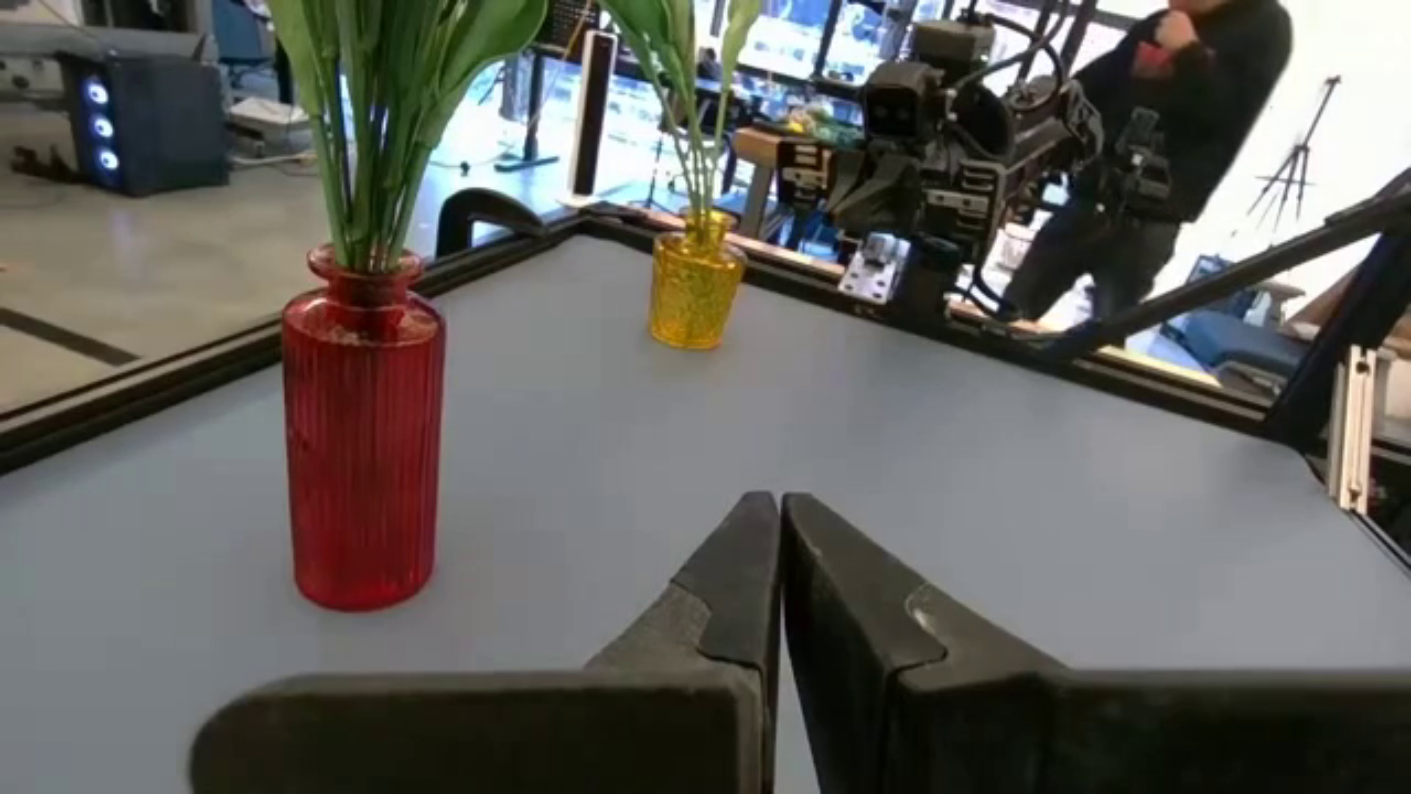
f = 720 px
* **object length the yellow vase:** 10.2 cm
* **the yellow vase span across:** 6.4 cm
